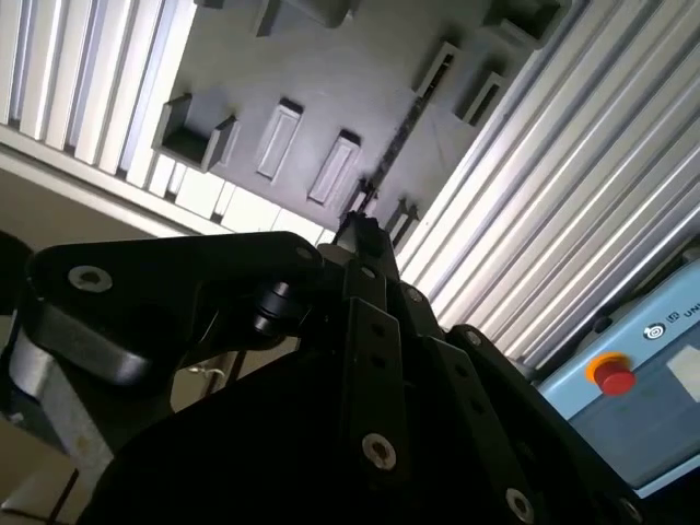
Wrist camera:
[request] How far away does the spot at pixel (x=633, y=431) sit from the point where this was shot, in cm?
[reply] Maybe 42 cm.
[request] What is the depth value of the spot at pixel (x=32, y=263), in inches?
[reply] I'd say 3 in.
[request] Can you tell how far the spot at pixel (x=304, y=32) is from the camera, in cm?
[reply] The spot at pixel (x=304, y=32) sits about 28 cm away.
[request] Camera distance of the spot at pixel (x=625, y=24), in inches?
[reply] About 11 in from the camera.
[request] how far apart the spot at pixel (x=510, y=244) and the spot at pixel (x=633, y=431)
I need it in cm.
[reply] Roughly 24 cm in a straight line.
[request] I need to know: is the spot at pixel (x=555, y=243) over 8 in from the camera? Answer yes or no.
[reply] Yes.
